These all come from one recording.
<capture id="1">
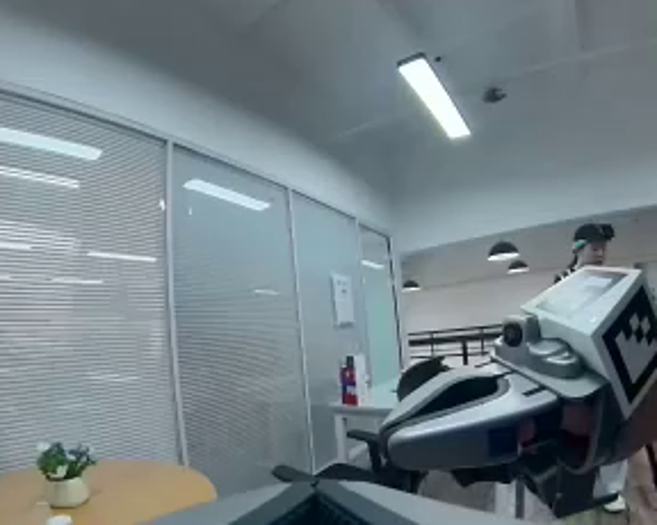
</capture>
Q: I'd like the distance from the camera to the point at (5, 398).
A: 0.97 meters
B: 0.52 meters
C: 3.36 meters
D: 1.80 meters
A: A
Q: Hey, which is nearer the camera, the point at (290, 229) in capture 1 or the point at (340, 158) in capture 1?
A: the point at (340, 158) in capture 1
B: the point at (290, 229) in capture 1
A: B
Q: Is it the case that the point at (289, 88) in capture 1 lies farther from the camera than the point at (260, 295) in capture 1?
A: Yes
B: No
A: A
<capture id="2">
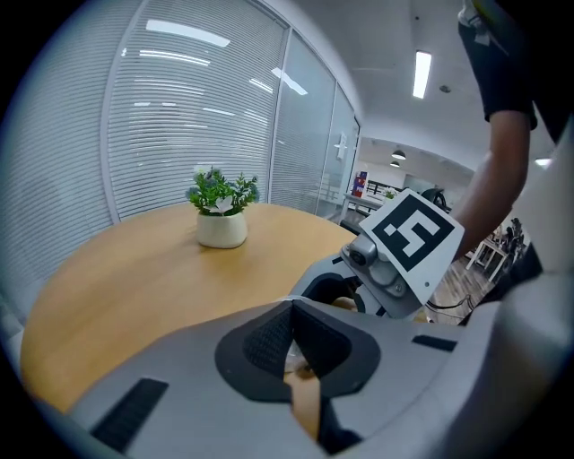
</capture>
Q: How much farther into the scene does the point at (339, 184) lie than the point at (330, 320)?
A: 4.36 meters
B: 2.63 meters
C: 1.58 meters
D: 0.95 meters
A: B
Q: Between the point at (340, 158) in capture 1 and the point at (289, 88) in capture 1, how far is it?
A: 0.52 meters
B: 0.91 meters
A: B
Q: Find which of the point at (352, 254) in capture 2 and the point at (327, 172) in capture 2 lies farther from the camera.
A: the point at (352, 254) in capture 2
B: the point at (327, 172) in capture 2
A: B
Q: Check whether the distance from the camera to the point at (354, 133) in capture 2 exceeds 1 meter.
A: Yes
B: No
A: A
